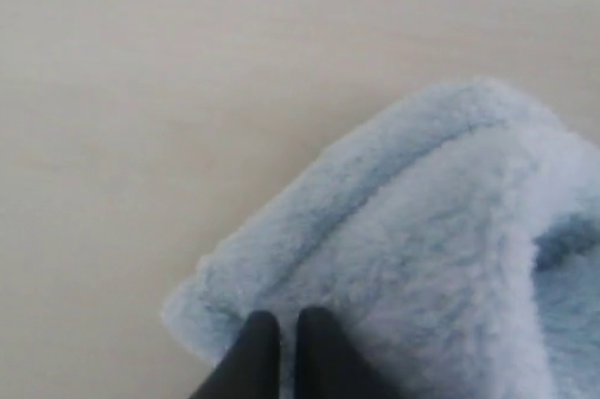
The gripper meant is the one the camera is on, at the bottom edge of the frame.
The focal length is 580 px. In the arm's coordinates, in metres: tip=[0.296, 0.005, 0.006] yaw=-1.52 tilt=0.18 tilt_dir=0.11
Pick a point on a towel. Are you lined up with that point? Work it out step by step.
Towel: at (464, 232)
Spot straight below the gripper: (294, 326)
Gap right in the picture ≈ 0.029 m
Gap up in the picture ≈ 0.034 m
Picture right, in the arm's axes = (cos(yaw), sin(yaw)) = (cos(-1.52), sin(-1.52)) = (0.051, -0.999)
Picture up, in the arm's axes = (-sin(yaw), cos(yaw)) = (0.999, 0.051)
Move = gap right × picture right + gap up × picture up = 0.029 × (0.051, -0.999) + 0.034 × (0.999, 0.051) = (0.035, -0.027) m
Target = tip + move = (0.296, 0.005) + (0.035, -0.027) = (0.331, -0.022) m
Length of the move = √(0.035² + (-0.027)²) = 0.044 m
Lined up (within 0.02 m)? 0.044 ≥ 0.02, so no
